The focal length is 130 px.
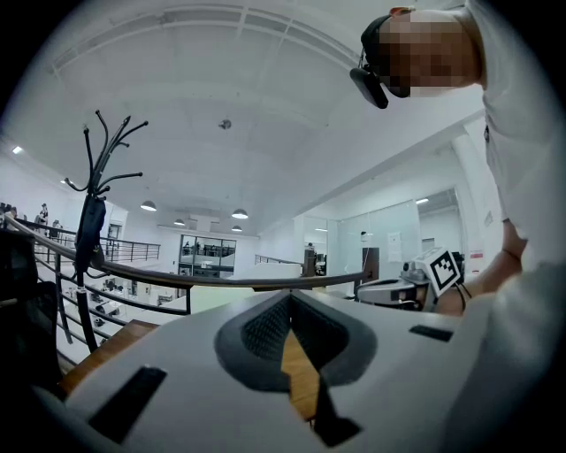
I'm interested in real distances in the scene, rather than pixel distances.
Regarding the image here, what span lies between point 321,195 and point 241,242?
5629mm

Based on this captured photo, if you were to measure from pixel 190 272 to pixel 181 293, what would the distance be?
131.0 centimetres

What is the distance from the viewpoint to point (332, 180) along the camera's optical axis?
1960 millimetres

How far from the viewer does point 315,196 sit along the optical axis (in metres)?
2.399

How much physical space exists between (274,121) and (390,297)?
9.839 ft

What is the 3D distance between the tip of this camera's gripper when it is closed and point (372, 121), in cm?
209.5

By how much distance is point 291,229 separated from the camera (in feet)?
13.202

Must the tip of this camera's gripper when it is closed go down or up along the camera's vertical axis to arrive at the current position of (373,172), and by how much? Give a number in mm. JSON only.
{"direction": "up", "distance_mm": 704}

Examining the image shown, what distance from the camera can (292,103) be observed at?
1.816 meters

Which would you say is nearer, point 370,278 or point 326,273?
point 370,278

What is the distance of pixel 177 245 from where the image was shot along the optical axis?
18.213ft

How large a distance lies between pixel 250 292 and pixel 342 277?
2.937 feet

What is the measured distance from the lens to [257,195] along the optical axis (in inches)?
210.54

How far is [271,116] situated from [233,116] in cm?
73.7

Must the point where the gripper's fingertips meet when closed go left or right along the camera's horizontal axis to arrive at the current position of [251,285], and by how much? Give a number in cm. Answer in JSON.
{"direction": "left", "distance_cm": 22.1}

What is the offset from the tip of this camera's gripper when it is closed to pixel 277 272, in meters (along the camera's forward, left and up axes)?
(2.265, 0.161, -0.775)

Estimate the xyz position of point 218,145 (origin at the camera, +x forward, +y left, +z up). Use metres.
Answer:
(2.755, 1.613, 1.972)

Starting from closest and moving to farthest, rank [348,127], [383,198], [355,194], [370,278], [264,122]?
1. [370,278]
2. [348,127]
3. [264,122]
4. [383,198]
5. [355,194]

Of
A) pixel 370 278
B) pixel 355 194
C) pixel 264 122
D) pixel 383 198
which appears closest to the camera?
pixel 370 278

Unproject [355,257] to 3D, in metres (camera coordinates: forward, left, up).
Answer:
(3.560, -2.030, -0.898)

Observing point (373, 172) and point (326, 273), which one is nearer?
point (373, 172)

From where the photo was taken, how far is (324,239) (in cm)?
430.3

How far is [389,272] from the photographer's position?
2.570 m

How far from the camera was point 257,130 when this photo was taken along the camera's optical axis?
7.927 ft

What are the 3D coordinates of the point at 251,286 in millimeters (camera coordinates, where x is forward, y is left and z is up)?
(786, 213, -373)

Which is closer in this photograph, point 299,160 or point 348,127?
point 348,127

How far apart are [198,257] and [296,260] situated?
5349 millimetres
